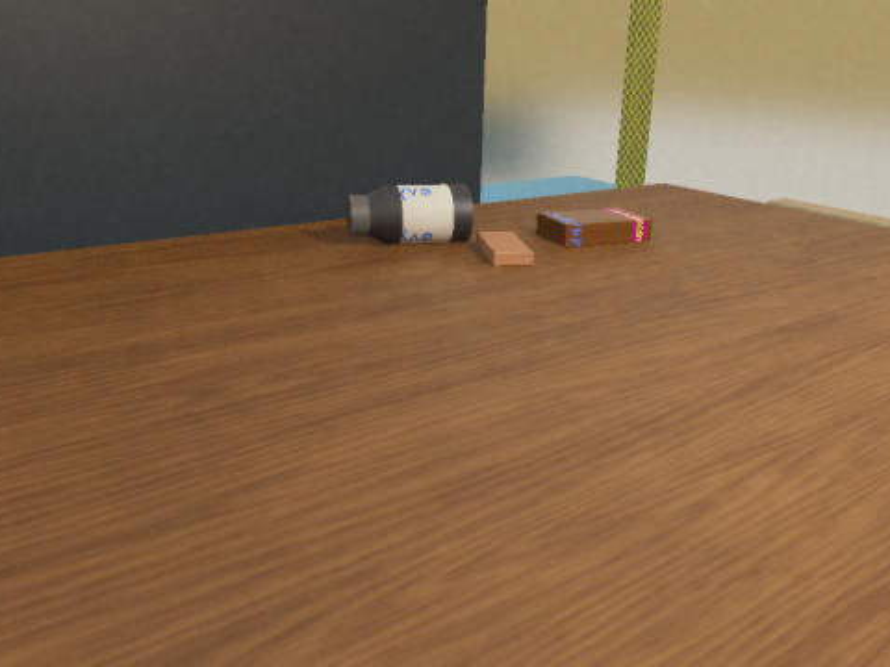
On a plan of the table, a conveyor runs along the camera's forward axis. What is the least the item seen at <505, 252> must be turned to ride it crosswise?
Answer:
Approximately 81 deg
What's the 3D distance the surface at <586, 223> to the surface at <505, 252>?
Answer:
Approximately 96 mm
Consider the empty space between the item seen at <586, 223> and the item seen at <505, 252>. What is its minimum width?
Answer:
Approximately 34 mm
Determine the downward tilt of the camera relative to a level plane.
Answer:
Approximately 19 deg
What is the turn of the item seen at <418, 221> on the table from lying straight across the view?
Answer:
Approximately 15 deg
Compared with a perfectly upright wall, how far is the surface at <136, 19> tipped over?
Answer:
Approximately 0 deg
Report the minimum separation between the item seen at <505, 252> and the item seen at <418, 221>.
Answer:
Approximately 5 mm
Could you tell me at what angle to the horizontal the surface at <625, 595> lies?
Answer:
Approximately 0 deg
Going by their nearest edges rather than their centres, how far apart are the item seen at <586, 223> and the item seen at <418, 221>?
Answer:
Approximately 65 mm
